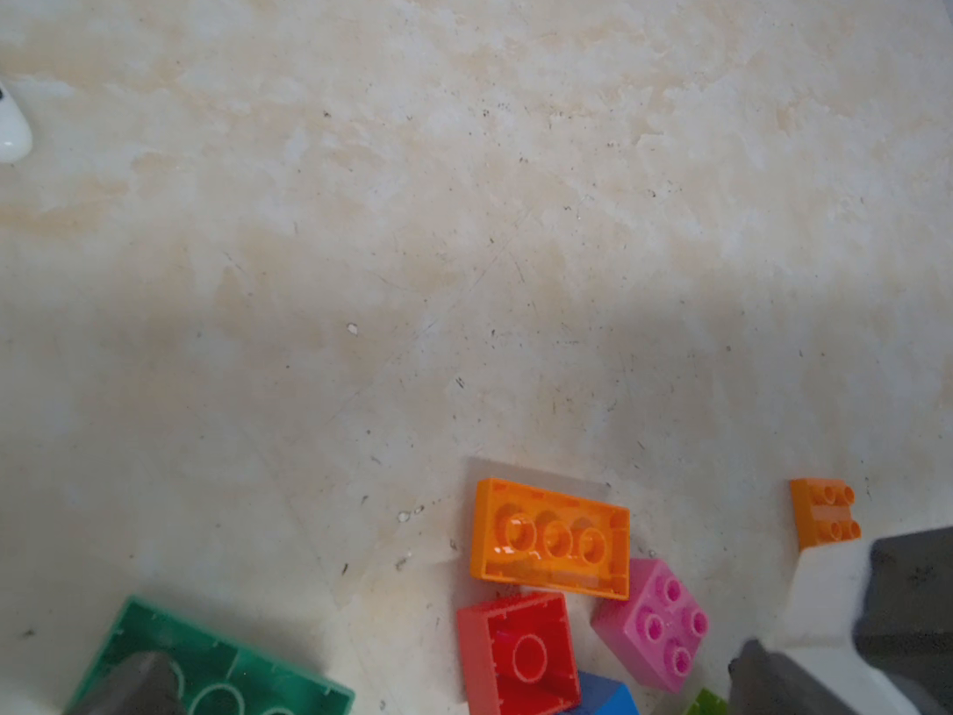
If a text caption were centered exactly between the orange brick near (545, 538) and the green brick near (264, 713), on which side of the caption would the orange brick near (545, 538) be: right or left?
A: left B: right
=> B
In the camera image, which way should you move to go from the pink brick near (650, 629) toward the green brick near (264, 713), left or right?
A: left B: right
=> A
